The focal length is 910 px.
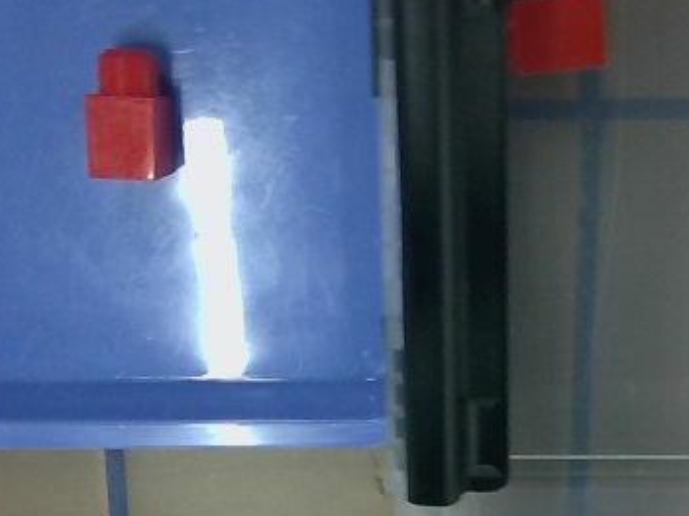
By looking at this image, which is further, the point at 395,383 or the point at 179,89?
the point at 179,89

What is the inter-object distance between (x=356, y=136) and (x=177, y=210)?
0.094 m

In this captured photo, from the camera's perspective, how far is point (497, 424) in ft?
0.925

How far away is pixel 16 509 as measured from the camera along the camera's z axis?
1.587 feet

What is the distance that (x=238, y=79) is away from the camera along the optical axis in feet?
1.413

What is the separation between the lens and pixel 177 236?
0.448 meters

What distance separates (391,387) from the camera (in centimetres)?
28.2

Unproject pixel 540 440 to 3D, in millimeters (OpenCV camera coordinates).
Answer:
(100, 93, 461)

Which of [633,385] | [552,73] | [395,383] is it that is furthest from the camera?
[633,385]

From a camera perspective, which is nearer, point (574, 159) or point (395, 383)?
point (395, 383)

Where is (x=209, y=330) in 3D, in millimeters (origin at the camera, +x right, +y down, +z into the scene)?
(-68, 36, 457)

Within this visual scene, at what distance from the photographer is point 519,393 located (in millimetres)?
456

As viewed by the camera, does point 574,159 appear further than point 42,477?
No

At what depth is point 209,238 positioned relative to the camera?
0.447 metres

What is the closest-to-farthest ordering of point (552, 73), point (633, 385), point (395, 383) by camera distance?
point (395, 383)
point (552, 73)
point (633, 385)

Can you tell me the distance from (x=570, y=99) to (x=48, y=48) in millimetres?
245

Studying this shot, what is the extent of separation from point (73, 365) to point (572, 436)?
256 mm

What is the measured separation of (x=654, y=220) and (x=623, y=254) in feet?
0.071

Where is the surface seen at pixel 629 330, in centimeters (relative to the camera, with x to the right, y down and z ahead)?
(14.1, 3.6, 44.7)

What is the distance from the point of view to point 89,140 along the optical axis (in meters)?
0.407

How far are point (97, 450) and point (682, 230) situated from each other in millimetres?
315

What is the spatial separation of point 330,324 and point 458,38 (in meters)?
0.224

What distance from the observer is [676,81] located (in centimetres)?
42.1
